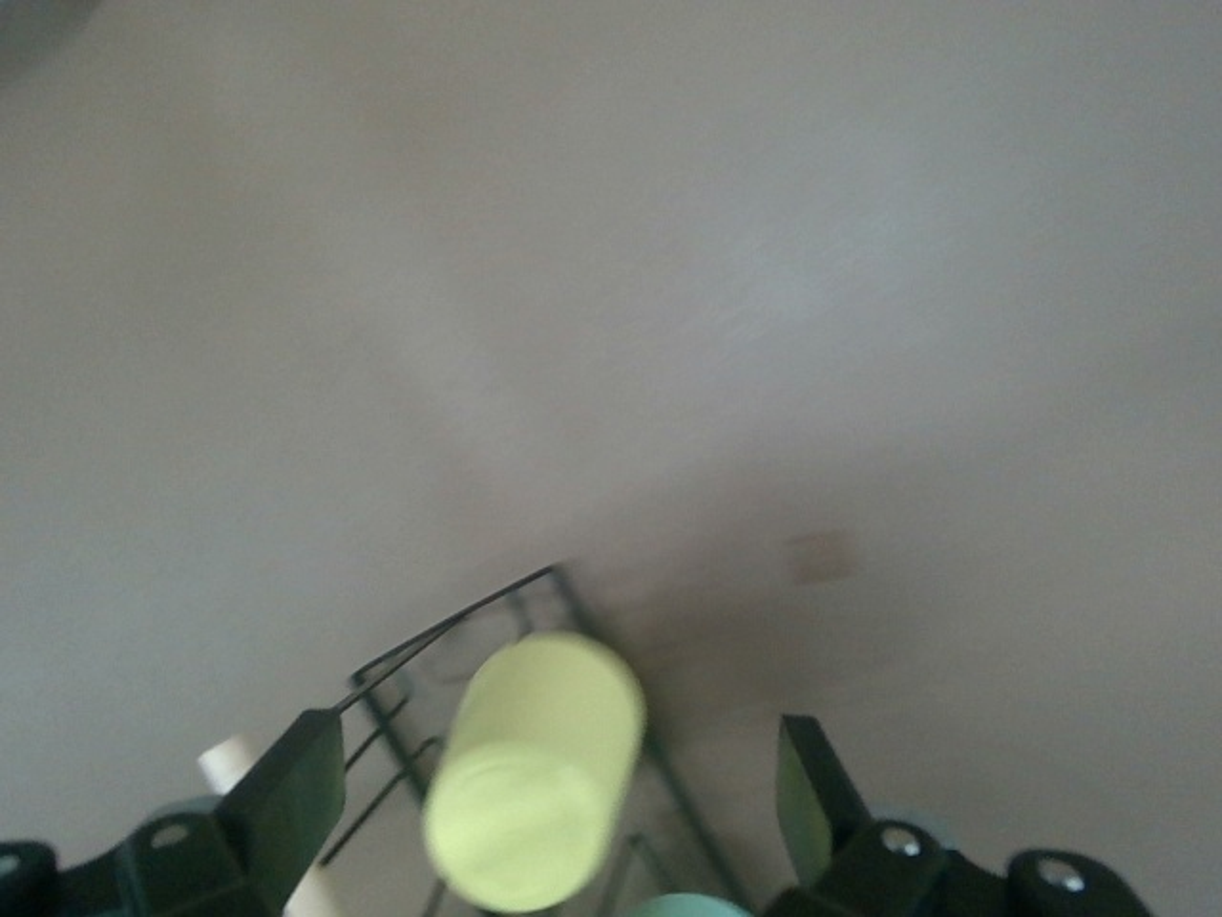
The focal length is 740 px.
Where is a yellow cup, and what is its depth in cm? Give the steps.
Pixel: (527, 788)
Edges: (447, 740), (620, 804)
Size in the image = sqrt((620 - 447)^2 + (804 - 740)^2) = 184 px
Physical size: about 6.3 cm
Depth = focal length * physical size / size in the image = 740 * 6.3 / 184 = 25.3 cm
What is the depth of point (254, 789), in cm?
11.8
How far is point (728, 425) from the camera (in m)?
0.355
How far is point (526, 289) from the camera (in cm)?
36.7
